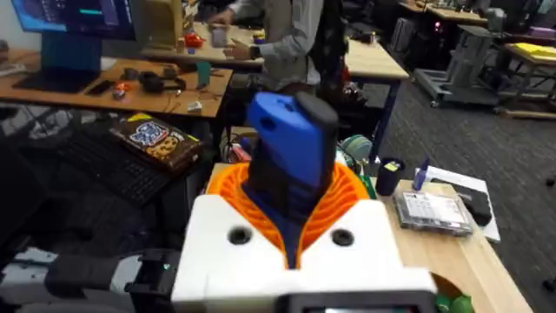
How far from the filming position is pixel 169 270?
46.2 cm

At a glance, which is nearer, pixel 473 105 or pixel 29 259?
pixel 29 259

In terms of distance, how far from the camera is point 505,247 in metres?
1.99

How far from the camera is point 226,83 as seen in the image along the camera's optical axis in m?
1.78

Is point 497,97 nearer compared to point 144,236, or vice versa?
point 144,236

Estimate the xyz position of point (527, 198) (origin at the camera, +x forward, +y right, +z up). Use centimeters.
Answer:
(242.5, 188.1, -35.8)

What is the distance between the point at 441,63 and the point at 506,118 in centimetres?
140.6

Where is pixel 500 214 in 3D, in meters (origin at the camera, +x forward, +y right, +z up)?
(2.243, 1.548, -0.441)

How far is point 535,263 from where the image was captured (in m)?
1.91

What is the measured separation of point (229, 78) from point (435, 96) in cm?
284.1

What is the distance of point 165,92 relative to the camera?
63.19 inches

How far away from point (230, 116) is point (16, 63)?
1.37 meters

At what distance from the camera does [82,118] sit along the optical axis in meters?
2.51

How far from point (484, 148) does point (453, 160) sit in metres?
0.49

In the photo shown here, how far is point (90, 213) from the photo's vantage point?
191.8 centimetres

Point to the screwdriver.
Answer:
[291, 156]

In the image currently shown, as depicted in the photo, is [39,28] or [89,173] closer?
[89,173]

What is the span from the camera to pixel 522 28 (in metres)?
3.75
